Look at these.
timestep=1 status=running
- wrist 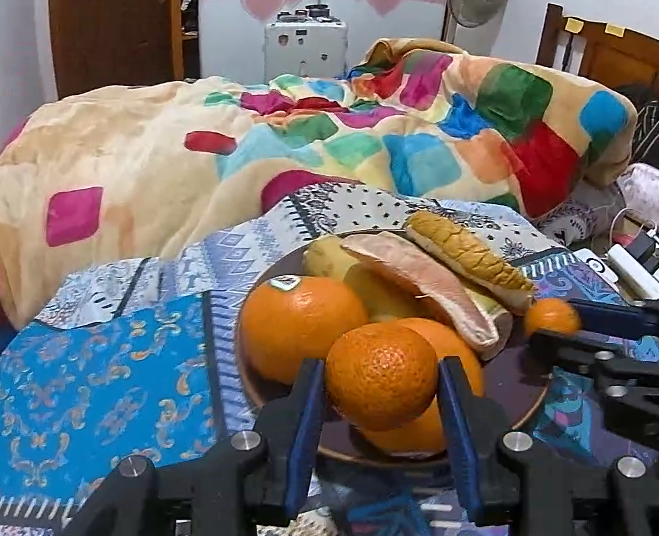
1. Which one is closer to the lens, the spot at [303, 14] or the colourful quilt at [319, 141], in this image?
The colourful quilt at [319, 141] is in front.
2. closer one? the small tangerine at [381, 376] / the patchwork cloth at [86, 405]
The closer one is the small tangerine.
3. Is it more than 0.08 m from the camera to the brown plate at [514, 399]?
Yes.
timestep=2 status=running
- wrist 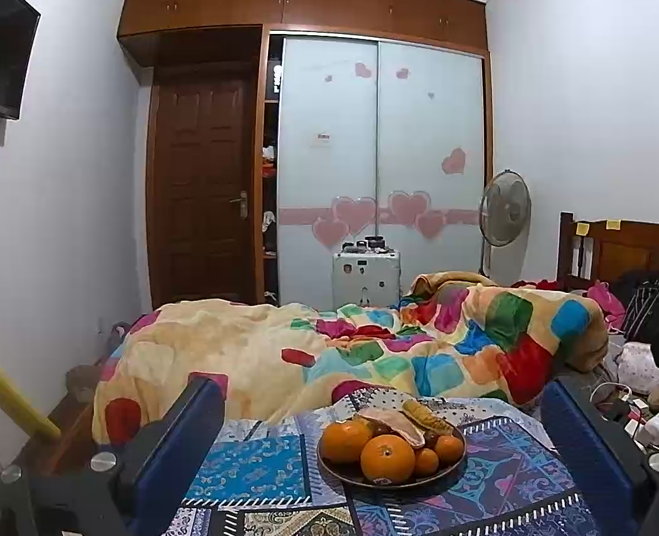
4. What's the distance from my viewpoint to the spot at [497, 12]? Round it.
Estimated at 2.08 m.
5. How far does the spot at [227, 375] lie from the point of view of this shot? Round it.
It's roughly 0.79 m from the lens.
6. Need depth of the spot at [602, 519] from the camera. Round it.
Close to 0.06 m.
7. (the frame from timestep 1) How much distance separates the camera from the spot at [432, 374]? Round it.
Its depth is about 0.11 m.
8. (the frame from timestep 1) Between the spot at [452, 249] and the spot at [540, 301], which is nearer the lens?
Going with the spot at [540, 301].
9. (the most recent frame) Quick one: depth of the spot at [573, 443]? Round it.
I'd estimate 0.08 m.
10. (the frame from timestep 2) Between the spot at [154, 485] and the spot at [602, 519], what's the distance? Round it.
Close to 0.11 m.
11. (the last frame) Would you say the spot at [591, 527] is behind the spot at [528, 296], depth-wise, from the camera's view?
No.
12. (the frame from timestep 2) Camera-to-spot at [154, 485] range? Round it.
The camera is 0.07 m from the spot at [154, 485].
